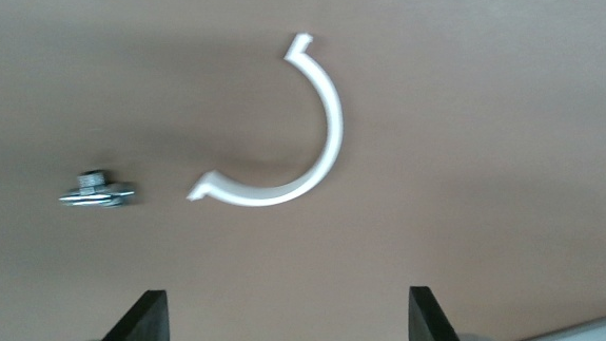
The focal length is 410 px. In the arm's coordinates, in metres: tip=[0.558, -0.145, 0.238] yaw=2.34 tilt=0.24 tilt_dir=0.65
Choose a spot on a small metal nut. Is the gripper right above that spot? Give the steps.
Small metal nut: at (97, 191)
Where the gripper would land: (311, 125)
Gap right in the picture ~ -0.220 m
Gap up in the picture ~ -0.062 m
Picture right, in the arm's axes = (cos(yaw), sin(yaw)) = (cos(2.34), sin(2.34)) = (-0.696, 0.718)
Picture up, in the arm's axes = (-sin(yaw), cos(yaw)) = (-0.718, -0.696)
Move = gap right * picture right + gap up * picture up = -0.220 * (-0.696, 0.718) + (-0.062) * (-0.718, -0.696) = (0.198, -0.115) m
Goal = tip + move = (0.558, -0.145) + (0.198, -0.115) = (0.756, -0.260) m
Distance to move = sqrt(0.198**2 + (-0.115)**2) = 0.229 m
Lined up (within 0.02 m)? 0.229 >= 0.02, so no
